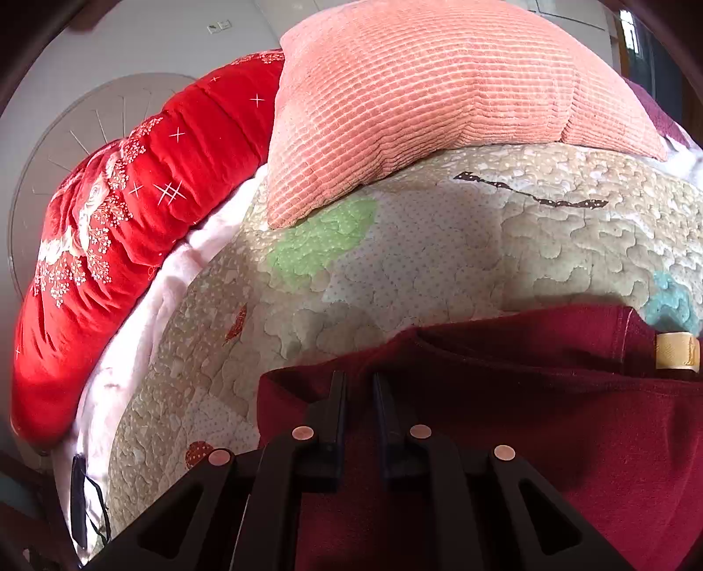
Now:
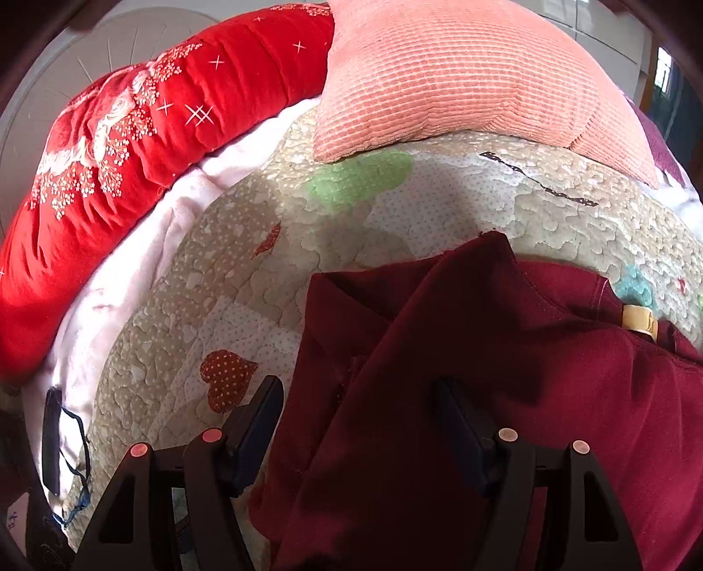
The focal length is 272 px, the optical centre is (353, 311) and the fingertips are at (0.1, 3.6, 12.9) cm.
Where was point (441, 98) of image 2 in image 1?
[388, 122]
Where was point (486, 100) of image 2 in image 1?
[443, 109]
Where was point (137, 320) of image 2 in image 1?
[135, 405]
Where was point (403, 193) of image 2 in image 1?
[364, 251]
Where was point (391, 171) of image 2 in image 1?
[351, 226]
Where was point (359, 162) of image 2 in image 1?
[319, 221]
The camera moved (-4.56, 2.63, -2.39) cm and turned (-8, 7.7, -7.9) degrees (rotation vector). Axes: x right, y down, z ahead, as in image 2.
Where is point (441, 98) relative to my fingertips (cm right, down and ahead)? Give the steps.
Same point in image 1: (388, 122)
Lens distortion: too large to triangulate
Depth by eye ~ 15.3 cm
Right of the camera ~ 6.9 cm
Down from the camera ~ -16.6 cm
From the fingertips = (right, down, depth) - fingertips = (6.9, -16.6, 15.3) - (0.1, 3.6, 12.9) = (6.8, -20.2, 2.4) cm
Would the fingertips close on that exact spot? no
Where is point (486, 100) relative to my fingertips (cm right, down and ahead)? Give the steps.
Same point in image 1: (443, 109)
Lens distortion: too large to triangulate
Depth by eye ~ 14.9 cm
Right of the camera ~ 10.7 cm
Down from the camera ~ -17.1 cm
From the fingertips = (right, down, depth) - fingertips = (10.7, -17.1, 14.9) - (0.1, 3.6, 12.9) = (10.6, -20.7, 2.0) cm
Would the fingertips close on that exact spot? no
